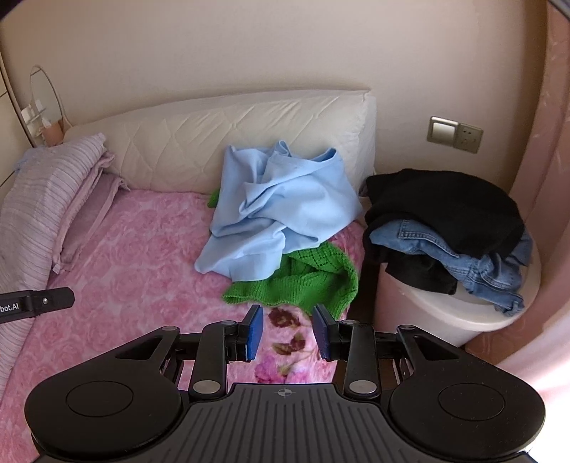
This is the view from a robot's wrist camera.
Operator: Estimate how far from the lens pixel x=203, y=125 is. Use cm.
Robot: 70.1 centimeters
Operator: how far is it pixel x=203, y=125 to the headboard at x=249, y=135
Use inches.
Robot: 6.6 inches
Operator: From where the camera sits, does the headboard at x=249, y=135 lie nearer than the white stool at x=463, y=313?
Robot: nope
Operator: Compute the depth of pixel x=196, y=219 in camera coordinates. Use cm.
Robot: 75.9 centimeters
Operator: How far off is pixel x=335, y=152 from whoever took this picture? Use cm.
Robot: 57.6 centimeters
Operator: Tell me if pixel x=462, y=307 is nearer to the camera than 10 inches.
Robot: nope
